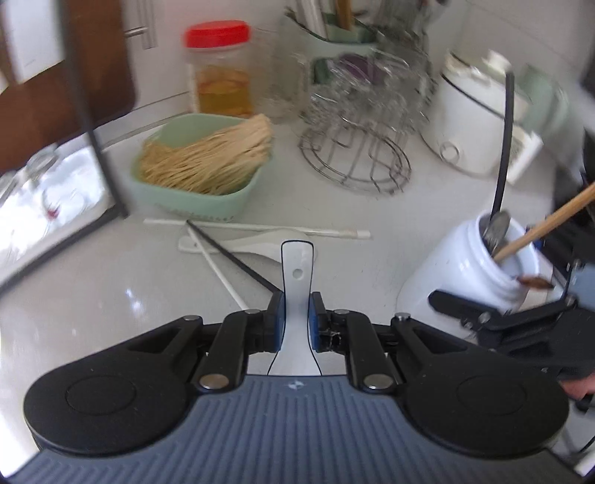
**Question:** Find the difference in distance from the camera, pixel (436, 25) versus the white spoon at (296, 268).
(A) 823 mm
(B) 2685 mm
(C) 455 mm
(D) 1486 mm
**Answer:** C

**Question:** Is it more than 310 mm from the camera to pixel (459, 280)?
(A) Yes
(B) No
**Answer:** B

**Question:** does pixel (110, 327) exceed 400 mm in distance from the camera
(A) No
(B) Yes
**Answer:** A

**Question:** whats closer to the camera pixel (482, 39) or pixel (171, 344)
(A) pixel (482, 39)
(B) pixel (171, 344)
**Answer:** B

**Question:** depth of pixel (283, 33)
(A) 202 mm
(B) 117 mm
(C) 350 mm
(D) 606 mm
**Answer:** C

**Question:** At what distance from the camera does pixel (82, 156) appear?
(A) 466 mm
(B) 304 mm
**Answer:** B

